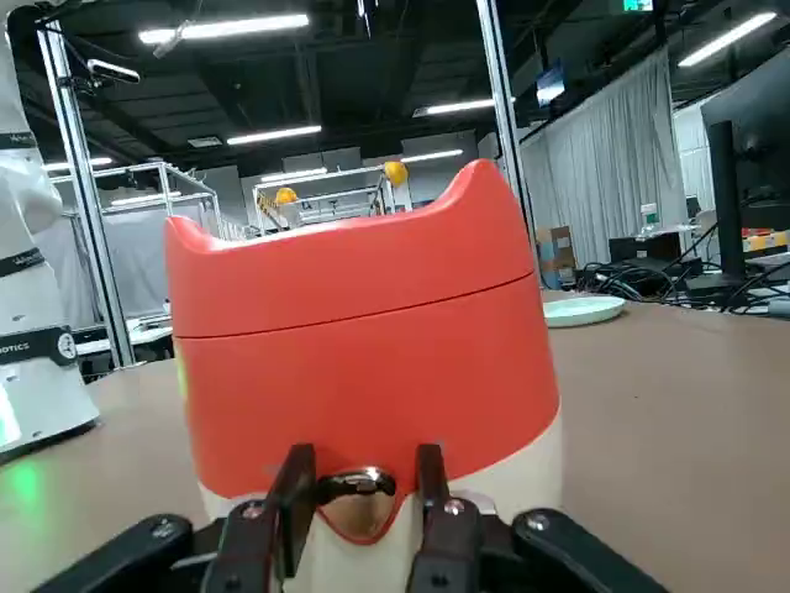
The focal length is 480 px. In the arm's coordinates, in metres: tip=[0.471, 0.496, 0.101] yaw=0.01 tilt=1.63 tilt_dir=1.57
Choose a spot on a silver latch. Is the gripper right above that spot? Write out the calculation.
Silver latch: at (353, 486)
Going straight down, the gripper lands at: (370, 466)
Error right in the image ~ -0.006 m
Error up in the image ~ -0.004 m
Image right, in the arm's axes = (cos(yaw), sin(yaw)) = (cos(0.01), sin(0.01)) = (1.000, 0.010)
Image up, in the arm's axes = (-sin(yaw), cos(yaw)) = (-0.010, 1.000)
Move = error right * image right + error up * image up = -0.006 * (1.000, 0.010) + (-0.004) * (-0.010, 1.000) = (-0.006, -0.004) m
New position = tip + move = (0.471, 0.496) + (-0.006, -0.004) = (0.465, 0.492) m
Distance to move = sqrt((-0.006)**2 + (-0.004)**2) = 0.007 m
Lined up (within 0.02 m)? 0.007 < 0.02, so yes
